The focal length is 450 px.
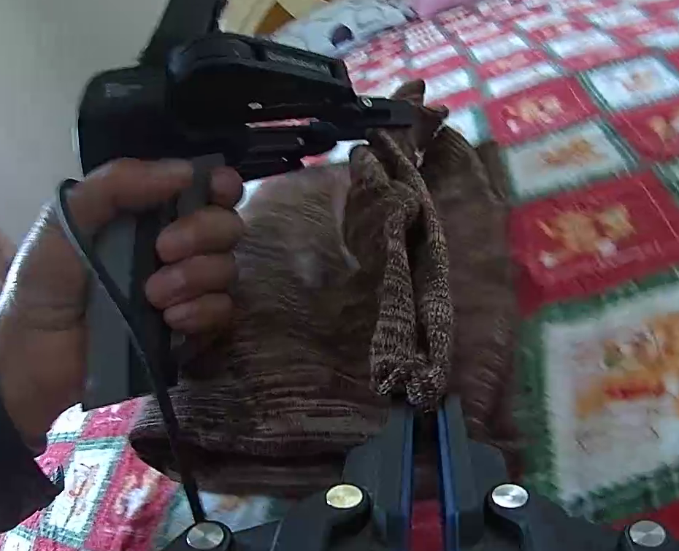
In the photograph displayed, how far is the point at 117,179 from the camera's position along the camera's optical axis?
0.16 metres

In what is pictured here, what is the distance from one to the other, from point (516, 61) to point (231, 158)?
0.43 m

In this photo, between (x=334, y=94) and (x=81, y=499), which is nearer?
(x=334, y=94)

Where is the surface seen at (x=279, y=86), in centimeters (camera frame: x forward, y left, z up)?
(17.9, 2.8, 8.0)

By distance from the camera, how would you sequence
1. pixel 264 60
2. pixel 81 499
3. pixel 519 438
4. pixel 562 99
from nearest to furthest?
pixel 519 438, pixel 264 60, pixel 81 499, pixel 562 99

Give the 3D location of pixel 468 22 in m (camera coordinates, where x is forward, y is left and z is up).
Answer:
(0.837, -0.257, 0.557)

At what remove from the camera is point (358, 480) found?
0.08 metres

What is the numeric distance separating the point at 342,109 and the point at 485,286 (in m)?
0.12

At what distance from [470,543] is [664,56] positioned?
0.46 metres

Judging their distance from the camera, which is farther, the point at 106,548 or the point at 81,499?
the point at 81,499

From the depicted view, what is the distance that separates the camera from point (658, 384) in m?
0.12

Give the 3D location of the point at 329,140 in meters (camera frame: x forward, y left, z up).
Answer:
(0.251, 0.007, 0.078)

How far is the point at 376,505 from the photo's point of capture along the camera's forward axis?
0.07 m

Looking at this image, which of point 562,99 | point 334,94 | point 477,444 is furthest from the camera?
point 562,99

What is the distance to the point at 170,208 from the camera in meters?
0.18

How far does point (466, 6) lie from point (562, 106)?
0.96 metres

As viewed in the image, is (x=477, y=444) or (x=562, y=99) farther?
(x=562, y=99)

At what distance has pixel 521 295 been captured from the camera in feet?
0.63

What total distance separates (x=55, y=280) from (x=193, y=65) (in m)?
0.10

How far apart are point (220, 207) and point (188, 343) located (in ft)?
0.19

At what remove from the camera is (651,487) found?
0.10 metres

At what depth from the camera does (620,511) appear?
0.329 ft

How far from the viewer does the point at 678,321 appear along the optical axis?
13.4 centimetres
